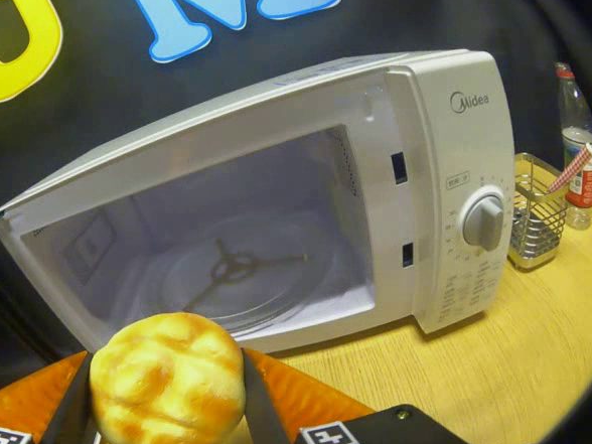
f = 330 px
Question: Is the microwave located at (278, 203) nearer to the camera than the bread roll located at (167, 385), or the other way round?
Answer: the bread roll

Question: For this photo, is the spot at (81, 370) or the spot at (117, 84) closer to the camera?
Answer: the spot at (81, 370)

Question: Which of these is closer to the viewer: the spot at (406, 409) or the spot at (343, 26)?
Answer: the spot at (406, 409)

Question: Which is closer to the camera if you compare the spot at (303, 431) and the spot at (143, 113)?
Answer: the spot at (303, 431)

